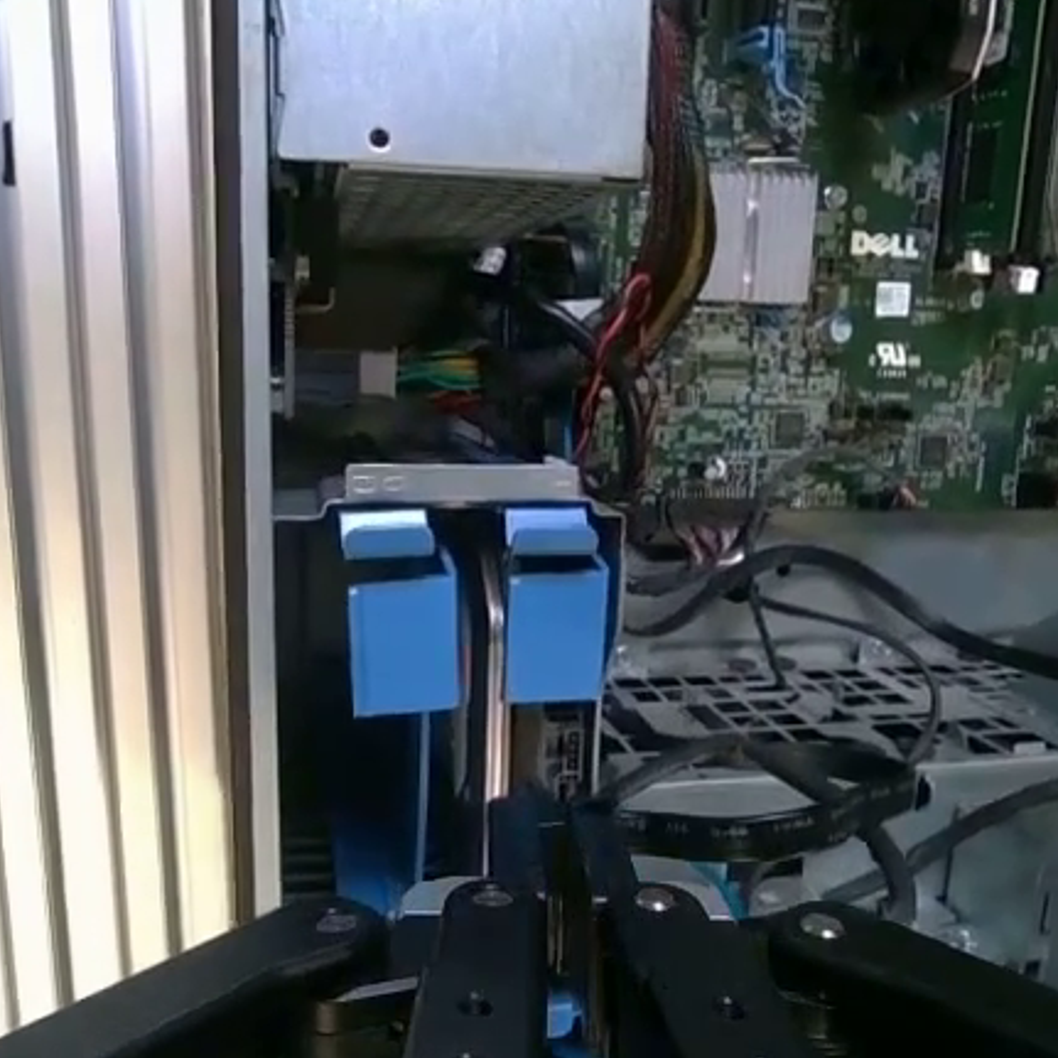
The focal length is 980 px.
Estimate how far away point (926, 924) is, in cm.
28.2
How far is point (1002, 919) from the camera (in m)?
0.266
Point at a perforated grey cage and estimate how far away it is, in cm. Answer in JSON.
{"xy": [794, 703], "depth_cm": 32.4}
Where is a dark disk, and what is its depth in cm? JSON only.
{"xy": [492, 678], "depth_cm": 19.3}
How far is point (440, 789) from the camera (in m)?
0.228
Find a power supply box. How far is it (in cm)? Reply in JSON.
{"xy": [462, 50], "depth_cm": 15.6}
